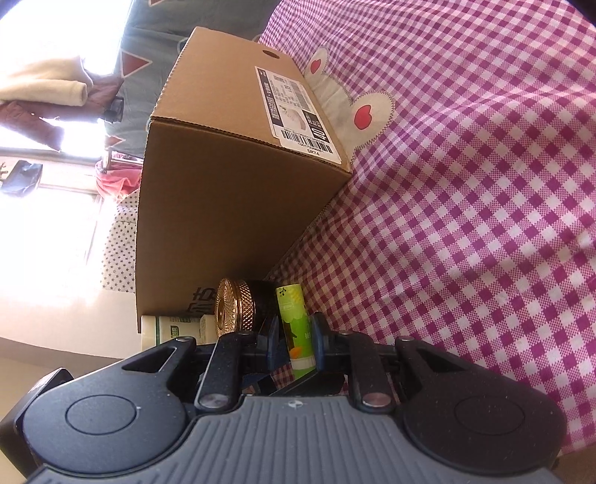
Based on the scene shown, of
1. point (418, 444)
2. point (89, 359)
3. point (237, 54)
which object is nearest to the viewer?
point (418, 444)

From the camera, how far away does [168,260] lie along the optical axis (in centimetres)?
17.7

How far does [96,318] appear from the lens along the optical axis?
829mm

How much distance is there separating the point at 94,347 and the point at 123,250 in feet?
1.543

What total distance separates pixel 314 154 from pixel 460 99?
0.077 m

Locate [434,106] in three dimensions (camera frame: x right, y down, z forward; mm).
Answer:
(62, -66, 101)

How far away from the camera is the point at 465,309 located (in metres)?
0.084

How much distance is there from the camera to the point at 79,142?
1.485m

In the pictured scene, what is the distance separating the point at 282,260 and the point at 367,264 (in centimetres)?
8.6

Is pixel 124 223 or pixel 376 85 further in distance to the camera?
pixel 124 223

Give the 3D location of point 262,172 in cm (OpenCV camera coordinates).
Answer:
(-1.7, -4.0, 13.2)

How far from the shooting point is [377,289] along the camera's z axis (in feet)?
0.407

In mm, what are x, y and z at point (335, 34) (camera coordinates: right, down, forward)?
(32, -178, 173)

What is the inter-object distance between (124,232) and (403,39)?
1.319m

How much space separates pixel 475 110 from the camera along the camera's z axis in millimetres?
78

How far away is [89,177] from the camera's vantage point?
5.419 ft

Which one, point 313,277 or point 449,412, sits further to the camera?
point 313,277

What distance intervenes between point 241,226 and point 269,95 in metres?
0.085

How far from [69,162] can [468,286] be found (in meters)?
2.458

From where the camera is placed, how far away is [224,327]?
183mm

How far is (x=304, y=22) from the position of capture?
233 millimetres

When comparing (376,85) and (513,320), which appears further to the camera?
(376,85)

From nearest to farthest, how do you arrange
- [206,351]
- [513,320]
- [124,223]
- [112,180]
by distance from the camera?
1. [513,320]
2. [206,351]
3. [124,223]
4. [112,180]
